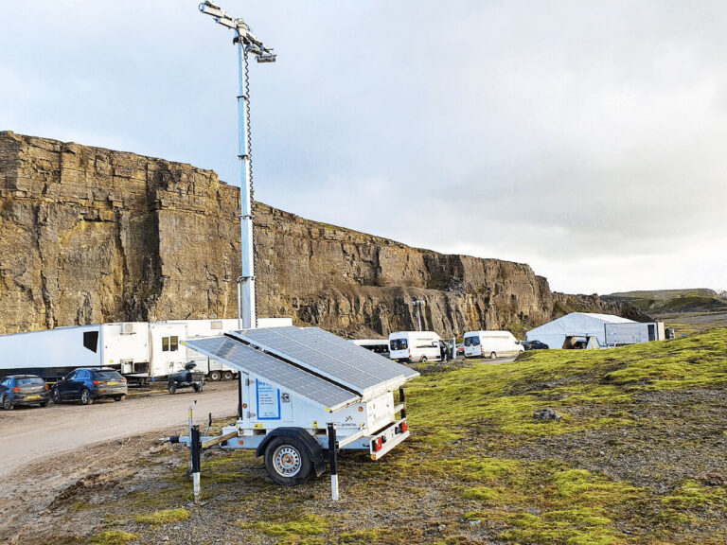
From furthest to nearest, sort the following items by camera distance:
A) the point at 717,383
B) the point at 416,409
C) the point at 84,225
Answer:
the point at 84,225, the point at 416,409, the point at 717,383

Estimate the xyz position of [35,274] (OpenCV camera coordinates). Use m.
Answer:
(-34.36, 0.25, 57.66)

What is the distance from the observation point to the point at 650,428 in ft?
35.2

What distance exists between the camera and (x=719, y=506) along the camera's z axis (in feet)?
22.1

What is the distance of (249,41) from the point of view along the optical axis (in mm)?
15078

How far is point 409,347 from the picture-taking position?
49.0 metres

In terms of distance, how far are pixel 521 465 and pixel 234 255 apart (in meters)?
69.9

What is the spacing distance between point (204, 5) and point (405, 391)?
15610 mm

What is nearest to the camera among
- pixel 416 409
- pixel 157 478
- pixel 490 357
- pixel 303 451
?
pixel 303 451

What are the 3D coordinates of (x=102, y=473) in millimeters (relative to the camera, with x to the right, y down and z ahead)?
(-5160, 3980, 10891)

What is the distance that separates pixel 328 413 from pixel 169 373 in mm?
27563

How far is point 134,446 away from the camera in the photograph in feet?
45.3

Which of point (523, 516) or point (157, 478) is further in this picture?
point (157, 478)

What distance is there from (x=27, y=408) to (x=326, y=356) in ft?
69.1

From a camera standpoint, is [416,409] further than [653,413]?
Yes

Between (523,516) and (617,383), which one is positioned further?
(617,383)

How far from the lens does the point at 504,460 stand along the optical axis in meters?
9.74

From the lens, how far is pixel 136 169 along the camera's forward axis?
69.6 meters

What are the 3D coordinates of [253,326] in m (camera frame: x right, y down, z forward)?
(-2.83, 1.39, 14.10)

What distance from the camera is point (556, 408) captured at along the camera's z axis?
1348 cm

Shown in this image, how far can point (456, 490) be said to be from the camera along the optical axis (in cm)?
825

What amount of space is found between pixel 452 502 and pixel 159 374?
28870mm

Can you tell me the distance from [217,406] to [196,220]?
54.5 m
